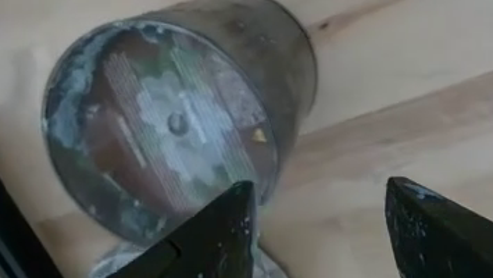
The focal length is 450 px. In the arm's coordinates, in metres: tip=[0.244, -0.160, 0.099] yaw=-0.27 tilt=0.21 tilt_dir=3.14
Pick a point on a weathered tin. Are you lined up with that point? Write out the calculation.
Weathered tin: pixel (168, 111)
Spot straight below the gripper: (346, 64)
Offset right in the image ≈ -0.049 m
Offset up in the image ≈ 0.007 m, after correcting for the viewing angle (in raw pixels, the point is below the landing spot)
Image right, in the arm's axes = (cos(yaw), sin(yaw)) = (cos(-0.27), sin(-0.27)) = (0.964, -0.267)
Image up, in the arm's axes = (-sin(yaw), cos(yaw)) = (0.267, 0.964)
Move = offset right × image right + offset up × image up = -0.049 × (0.964, -0.267) + 0.007 × (0.267, 0.964) = (-0.045, 0.020) m
Target = tip + move = (0.244, -0.160) + (-0.045, 0.020) = (0.199, -0.140) m
Length of the move = √((-0.045)² + 0.020²) = 0.049 m
Lined up (within 0.02 m)? 0.049 ≥ 0.02, so no
